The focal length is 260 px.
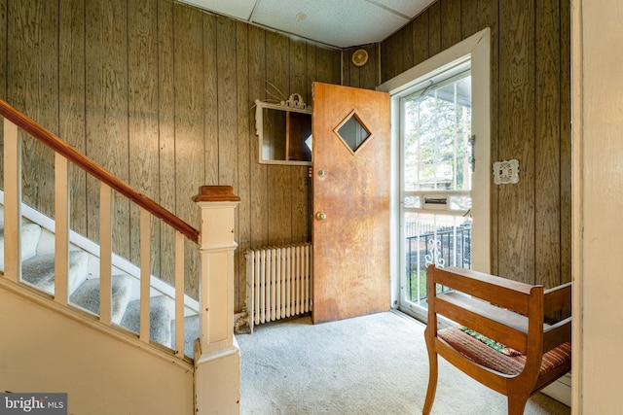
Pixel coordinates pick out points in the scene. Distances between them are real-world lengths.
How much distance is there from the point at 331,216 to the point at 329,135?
0.70m

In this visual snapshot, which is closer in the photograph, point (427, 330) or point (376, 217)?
point (427, 330)

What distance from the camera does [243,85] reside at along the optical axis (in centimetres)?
223

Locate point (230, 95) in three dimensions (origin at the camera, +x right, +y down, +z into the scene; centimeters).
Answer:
(-69, -95, 219)

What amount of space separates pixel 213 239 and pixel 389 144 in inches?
75.0

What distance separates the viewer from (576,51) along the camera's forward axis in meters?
0.51

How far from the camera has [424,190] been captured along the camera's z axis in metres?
2.22

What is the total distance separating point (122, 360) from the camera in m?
1.09

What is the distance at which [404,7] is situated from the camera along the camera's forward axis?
203 centimetres

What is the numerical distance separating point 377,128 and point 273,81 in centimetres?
104

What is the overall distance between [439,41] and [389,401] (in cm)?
244

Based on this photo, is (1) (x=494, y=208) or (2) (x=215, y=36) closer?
(1) (x=494, y=208)

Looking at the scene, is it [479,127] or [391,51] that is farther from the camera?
[391,51]

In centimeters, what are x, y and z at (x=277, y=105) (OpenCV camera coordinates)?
(-30, -92, 232)

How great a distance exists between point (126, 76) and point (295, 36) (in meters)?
1.46

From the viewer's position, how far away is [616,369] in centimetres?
46

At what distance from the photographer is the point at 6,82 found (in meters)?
1.66

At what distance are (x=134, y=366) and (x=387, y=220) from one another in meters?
2.08

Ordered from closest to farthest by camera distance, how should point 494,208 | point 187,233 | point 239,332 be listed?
point 187,233 → point 494,208 → point 239,332

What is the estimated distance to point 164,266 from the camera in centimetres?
205

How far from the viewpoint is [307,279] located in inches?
90.2

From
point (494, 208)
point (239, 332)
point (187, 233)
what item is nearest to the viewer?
point (187, 233)

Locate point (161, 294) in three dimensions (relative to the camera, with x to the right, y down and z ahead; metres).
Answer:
(-1.16, 0.68, 2.00)
